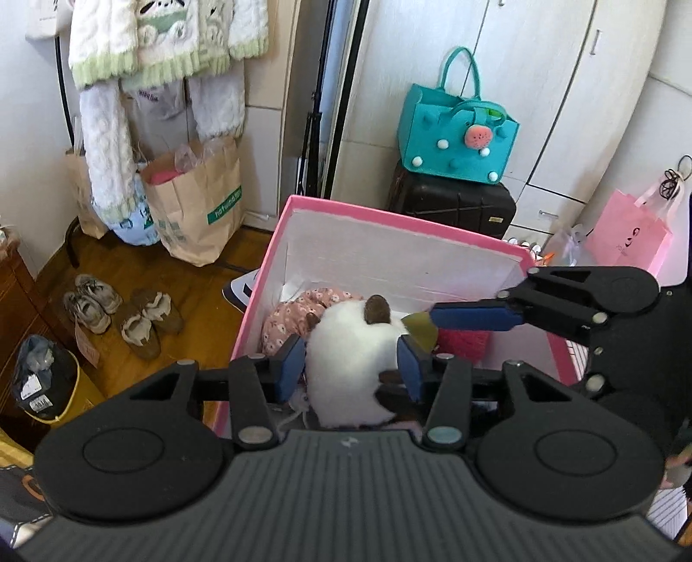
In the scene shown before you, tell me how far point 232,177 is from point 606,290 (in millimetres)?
1004

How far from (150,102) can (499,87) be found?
1134mm

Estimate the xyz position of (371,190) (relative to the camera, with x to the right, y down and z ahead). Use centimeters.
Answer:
(7.8, -25.3, 105.7)

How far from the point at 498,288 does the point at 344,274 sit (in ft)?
0.464

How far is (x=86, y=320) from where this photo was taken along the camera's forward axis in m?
0.802

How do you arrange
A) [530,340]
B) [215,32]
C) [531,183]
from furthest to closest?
[531,183]
[215,32]
[530,340]

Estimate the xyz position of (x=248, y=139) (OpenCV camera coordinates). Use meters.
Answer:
(-0.353, -0.448, 1.038)

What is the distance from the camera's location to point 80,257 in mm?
1015

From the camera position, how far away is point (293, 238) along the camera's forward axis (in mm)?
255

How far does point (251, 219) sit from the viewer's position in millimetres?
1282

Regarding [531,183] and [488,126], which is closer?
[488,126]

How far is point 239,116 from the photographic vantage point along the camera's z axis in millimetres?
928

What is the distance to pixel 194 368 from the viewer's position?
0.090 meters

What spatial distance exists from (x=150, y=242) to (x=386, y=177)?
0.824 m

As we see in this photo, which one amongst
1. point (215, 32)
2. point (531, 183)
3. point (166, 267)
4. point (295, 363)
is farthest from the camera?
point (166, 267)

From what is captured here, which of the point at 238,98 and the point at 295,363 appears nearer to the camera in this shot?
the point at 295,363

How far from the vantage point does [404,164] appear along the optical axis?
79.4 cm

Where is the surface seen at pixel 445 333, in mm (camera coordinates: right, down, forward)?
(83, 57, 265)

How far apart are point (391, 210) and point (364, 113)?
0.297 metres

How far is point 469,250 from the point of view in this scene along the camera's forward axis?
0.819 ft

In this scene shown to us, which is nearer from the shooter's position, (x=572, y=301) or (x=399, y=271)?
(x=572, y=301)

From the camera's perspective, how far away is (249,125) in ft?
3.288

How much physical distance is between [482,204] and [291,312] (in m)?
0.756
